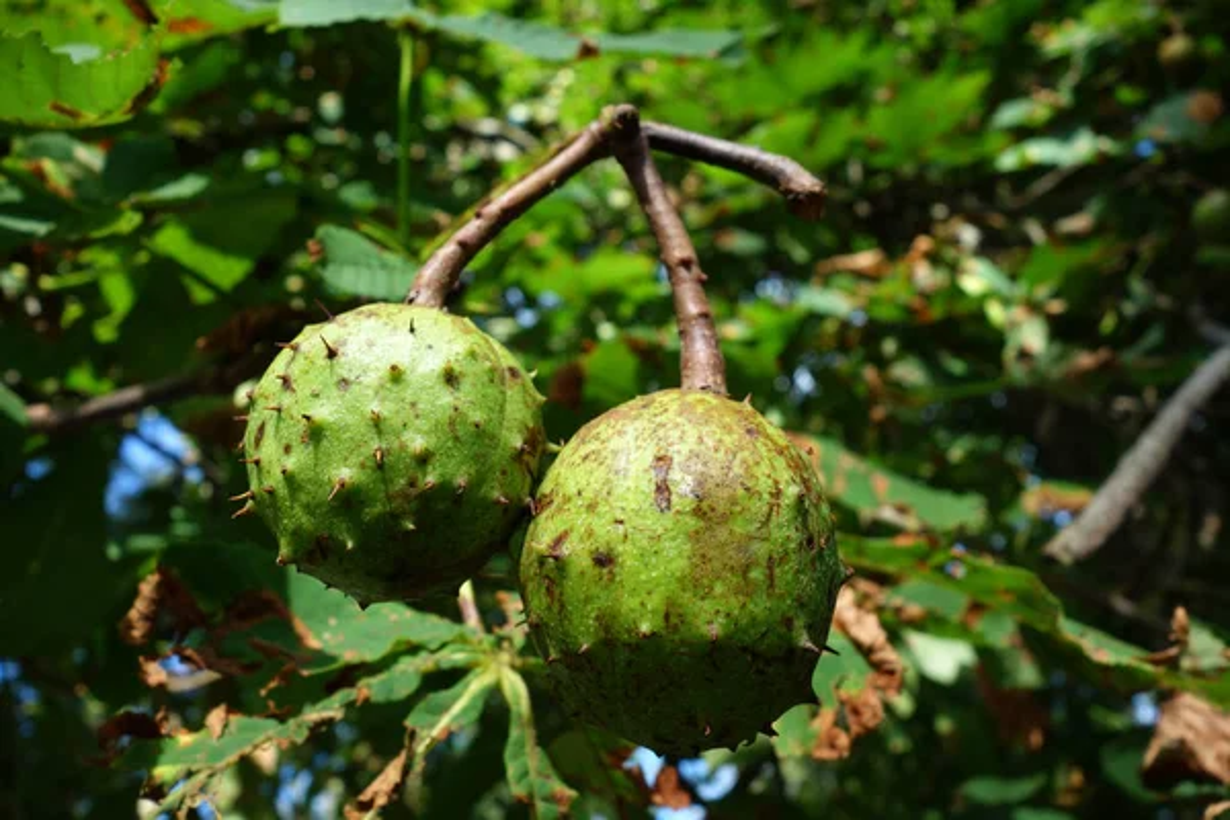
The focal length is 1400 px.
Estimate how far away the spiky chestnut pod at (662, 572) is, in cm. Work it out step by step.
Edge pixels: (681, 389), (681, 758)
Physical span ≈ 5.2 cm
Span in pixels = 758 - 389 = 369 px
Depth = focal length × physical span / span in pixels = 1400 × 5.2 / 369 = 19.7 cm
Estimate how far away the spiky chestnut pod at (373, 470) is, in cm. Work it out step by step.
Edge pixels: (241, 448), (544, 448)
Physical span ≈ 4.5 cm
Span in pixels = 544 - 241 = 303 px
Depth = focal length × physical span / span in pixels = 1400 × 4.5 / 303 = 20.8 cm
